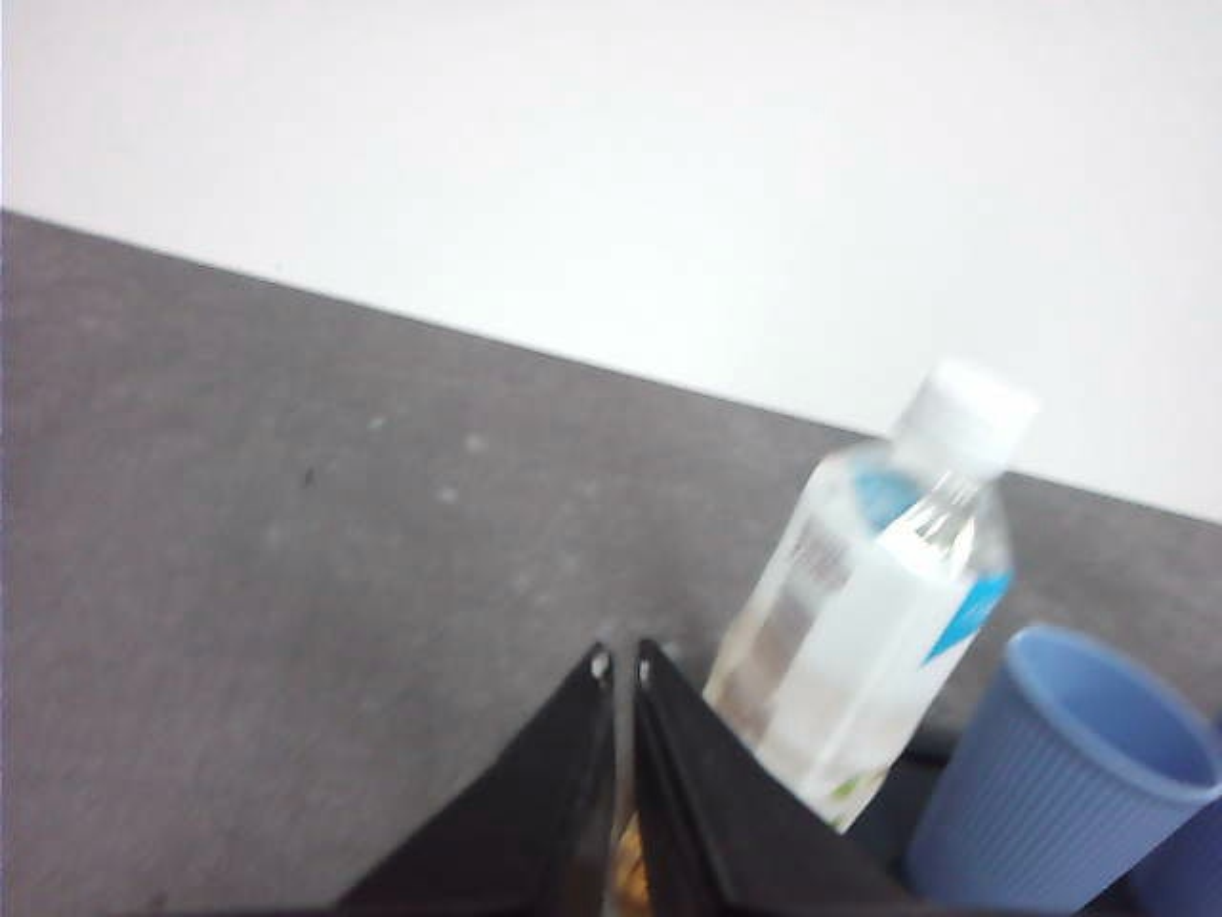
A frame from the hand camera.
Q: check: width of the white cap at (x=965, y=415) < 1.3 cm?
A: no
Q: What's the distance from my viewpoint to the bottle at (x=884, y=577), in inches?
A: The bottle at (x=884, y=577) sits about 9.1 in away.
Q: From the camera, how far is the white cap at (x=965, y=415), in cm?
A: It's 23.0 cm away.
